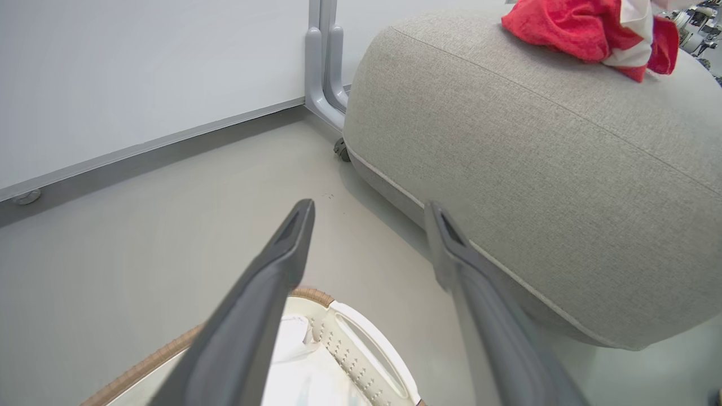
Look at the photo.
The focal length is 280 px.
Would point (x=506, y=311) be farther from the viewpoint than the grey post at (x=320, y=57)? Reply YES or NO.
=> NO.
